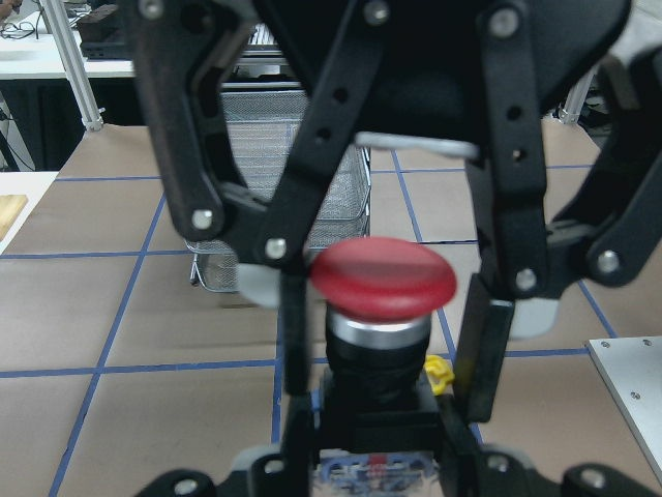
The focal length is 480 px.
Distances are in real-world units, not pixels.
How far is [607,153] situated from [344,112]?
0.075m

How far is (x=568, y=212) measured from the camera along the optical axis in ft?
0.464

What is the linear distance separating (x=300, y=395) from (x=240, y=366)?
451mm

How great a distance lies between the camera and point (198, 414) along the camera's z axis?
1.783ft

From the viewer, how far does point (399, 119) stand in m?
0.115

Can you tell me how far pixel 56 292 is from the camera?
2.151 feet

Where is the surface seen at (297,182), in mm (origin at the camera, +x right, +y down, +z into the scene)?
(-10, -16, 120)

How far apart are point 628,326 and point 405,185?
400mm

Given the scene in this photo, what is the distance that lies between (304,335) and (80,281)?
62.8 centimetres

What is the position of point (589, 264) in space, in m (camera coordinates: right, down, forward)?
(0.066, 0.004, 0.127)

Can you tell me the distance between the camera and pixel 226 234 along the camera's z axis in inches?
5.35

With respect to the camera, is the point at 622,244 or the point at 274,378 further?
the point at 274,378

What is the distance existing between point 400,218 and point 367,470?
65.2 centimetres

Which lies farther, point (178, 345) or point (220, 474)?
point (178, 345)

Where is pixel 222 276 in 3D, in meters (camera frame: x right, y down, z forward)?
(-0.163, 0.040, 0.685)

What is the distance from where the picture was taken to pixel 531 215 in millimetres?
121

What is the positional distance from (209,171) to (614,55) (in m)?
0.105

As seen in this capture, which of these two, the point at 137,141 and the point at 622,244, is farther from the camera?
the point at 137,141

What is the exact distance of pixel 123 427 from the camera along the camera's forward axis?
1.742 feet

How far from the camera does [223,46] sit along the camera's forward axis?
115 mm

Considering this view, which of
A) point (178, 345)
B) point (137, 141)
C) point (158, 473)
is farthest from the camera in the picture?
point (137, 141)

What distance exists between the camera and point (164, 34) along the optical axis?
0.112 m

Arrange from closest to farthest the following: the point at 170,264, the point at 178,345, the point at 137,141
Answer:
1. the point at 178,345
2. the point at 170,264
3. the point at 137,141
